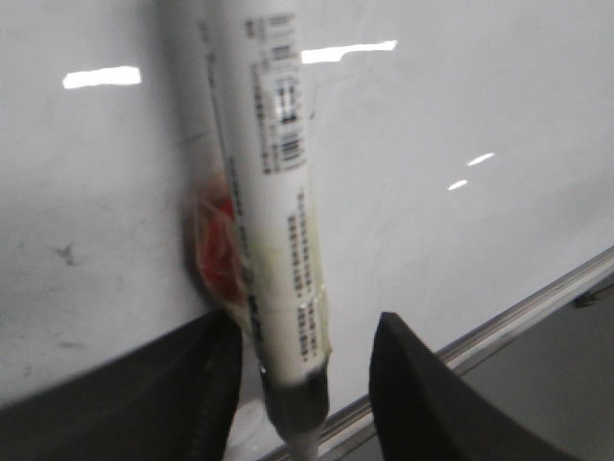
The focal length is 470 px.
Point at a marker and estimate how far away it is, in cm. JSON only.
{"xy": [254, 52], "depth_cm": 7.1}
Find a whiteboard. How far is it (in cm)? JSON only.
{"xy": [508, 81], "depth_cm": 15.5}
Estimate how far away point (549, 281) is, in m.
0.245
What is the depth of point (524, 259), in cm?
21.4
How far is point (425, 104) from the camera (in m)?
0.134
